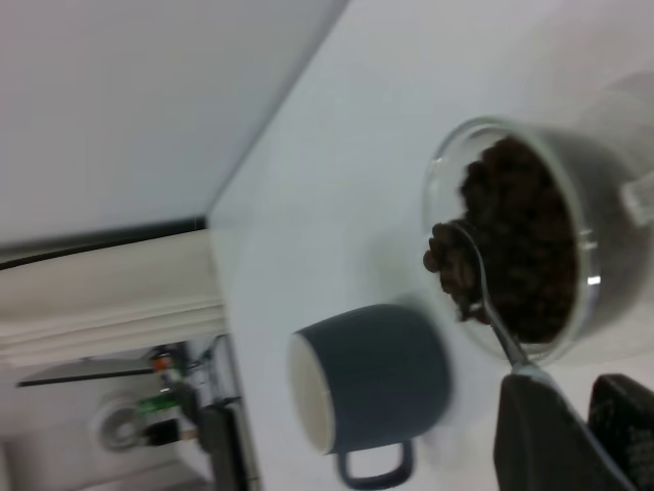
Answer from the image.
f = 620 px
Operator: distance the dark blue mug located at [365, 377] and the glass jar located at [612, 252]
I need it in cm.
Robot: approximately 21 cm
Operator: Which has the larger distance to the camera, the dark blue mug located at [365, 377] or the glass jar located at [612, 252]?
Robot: the dark blue mug
